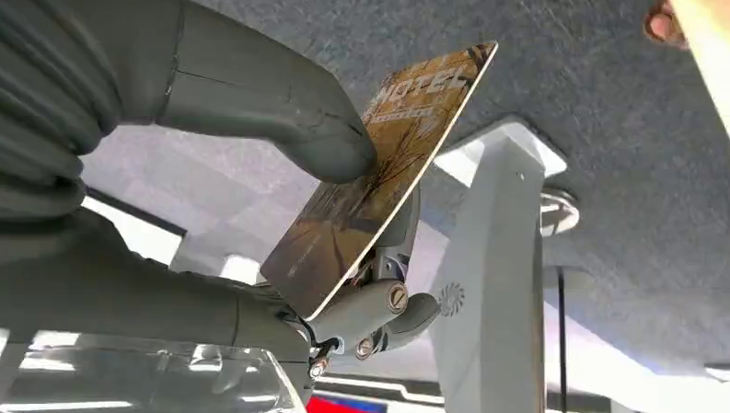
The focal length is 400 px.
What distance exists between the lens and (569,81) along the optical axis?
3.299 ft

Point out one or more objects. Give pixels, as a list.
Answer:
- card (379, 177)

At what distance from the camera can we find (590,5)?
2.740ft

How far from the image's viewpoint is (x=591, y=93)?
40.19 inches

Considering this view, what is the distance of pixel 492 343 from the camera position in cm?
92.2

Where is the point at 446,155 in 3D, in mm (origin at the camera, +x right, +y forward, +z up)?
(263, 1291, 163)

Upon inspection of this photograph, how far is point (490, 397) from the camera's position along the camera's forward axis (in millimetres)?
850

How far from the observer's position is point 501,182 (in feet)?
3.623

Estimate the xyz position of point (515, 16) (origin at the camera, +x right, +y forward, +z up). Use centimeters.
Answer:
(33.3, 88.8, 42.4)

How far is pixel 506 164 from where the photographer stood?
1.139 metres

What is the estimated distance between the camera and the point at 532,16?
880 mm
